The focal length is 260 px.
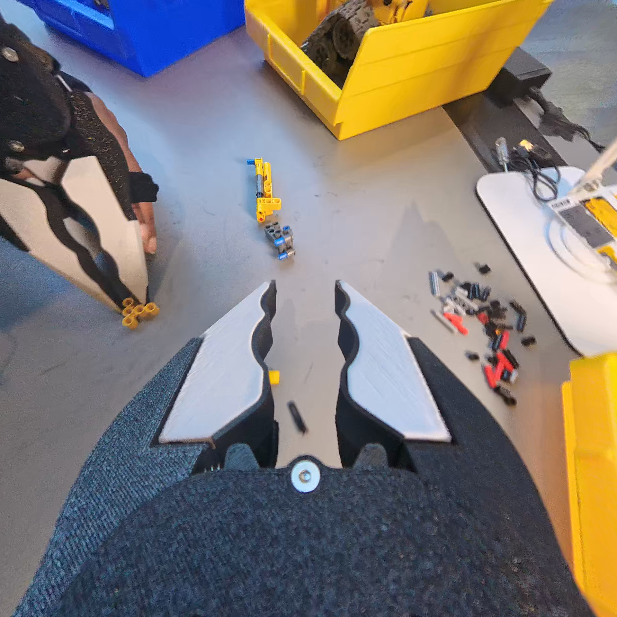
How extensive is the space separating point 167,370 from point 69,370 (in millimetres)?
170

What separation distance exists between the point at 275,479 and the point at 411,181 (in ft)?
1.07

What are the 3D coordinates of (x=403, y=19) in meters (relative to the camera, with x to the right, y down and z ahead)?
(0.104, -0.317, 0.284)

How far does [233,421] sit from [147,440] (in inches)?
0.78

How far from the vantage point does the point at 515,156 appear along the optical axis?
318mm

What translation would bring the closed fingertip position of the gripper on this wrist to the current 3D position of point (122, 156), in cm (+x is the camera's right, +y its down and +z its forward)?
(-12.2, -8.6, 1.8)

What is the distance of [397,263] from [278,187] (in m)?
0.15

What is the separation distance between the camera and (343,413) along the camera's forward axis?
0.07m

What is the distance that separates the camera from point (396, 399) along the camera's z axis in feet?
0.23

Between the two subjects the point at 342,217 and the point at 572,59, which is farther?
the point at 572,59

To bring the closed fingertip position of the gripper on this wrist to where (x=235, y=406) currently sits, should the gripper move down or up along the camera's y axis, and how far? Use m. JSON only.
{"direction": "down", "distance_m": 0.041}

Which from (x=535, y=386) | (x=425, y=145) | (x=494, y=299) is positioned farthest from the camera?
(x=425, y=145)

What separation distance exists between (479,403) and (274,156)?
0.31 m

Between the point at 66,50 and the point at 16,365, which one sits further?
the point at 66,50

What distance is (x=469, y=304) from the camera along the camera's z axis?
233 mm

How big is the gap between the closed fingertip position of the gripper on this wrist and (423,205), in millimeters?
204

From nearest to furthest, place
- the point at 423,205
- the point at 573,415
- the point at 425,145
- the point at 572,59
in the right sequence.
1. the point at 573,415
2. the point at 423,205
3. the point at 425,145
4. the point at 572,59

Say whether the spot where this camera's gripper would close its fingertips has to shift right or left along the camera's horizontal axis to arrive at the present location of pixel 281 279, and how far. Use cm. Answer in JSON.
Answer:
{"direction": "left", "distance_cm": 2.4}

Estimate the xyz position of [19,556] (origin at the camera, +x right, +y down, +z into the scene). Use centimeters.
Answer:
(-16.4, 14.1, 14.7)

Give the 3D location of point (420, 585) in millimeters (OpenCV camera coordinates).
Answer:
(17, 42, 39)

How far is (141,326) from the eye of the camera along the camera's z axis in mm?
205

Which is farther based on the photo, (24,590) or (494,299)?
(494,299)

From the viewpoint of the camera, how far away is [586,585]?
14.0 cm

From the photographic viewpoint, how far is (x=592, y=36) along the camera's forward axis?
0.49 metres

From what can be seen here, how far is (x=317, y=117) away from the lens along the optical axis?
32.3cm

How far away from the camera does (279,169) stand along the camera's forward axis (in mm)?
284

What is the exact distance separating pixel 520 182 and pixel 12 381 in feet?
1.68
